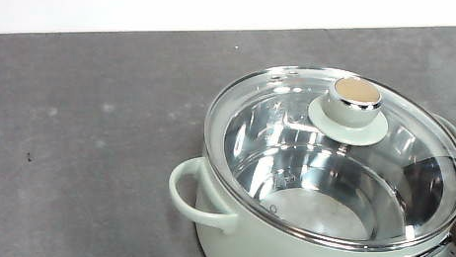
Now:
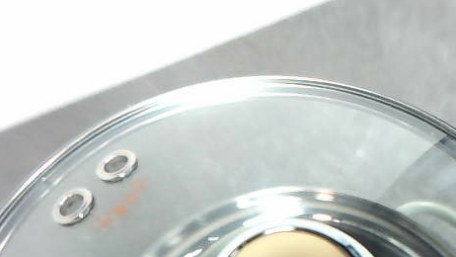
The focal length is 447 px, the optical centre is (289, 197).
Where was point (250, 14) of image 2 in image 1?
[336, 15]
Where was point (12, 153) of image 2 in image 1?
[145, 47]
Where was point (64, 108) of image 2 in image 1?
[187, 33]
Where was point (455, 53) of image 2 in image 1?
out of view
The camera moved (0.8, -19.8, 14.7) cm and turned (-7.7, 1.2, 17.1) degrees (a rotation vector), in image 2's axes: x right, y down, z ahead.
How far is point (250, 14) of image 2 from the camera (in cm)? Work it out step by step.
Same point in image 1: (336, 15)
Lens distortion: small
Corrected for the turn = (336, 15) rotated by (7.7, -1.2, -17.1) degrees = (261, -63)
Parallax in y = -63 − 14 = -77 px
Pixels from centre = -63 − 197 = -260 px
Depth = (focal length × move down − pixels from centre × move ahead) / parallax = (447 × (-19.8) − (-260) × 14.7) / (-77) = (-8850.6 − (-3822)) / (-77) = -5028.6 / (-77) = 65.3 cm
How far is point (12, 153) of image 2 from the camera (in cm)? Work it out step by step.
Same point in image 1: (145, 47)
Lens distortion: small
Corrected for the turn = (145, 47) rotated by (7.7, -1.2, -17.1) degrees = (78, 31)
Parallax in y = 31 − 153 = -122 px
Pixels from centre = 31 − 197 = -166 px
Depth = (focal length × move down − pixels from centre × move ahead) / parallax = (447 × (-19.8) − (-166) × 14.7) / (-122) = (-8850.6 − (-2440.2)) / (-122) = -6410.4 / (-122) = 52.5 cm
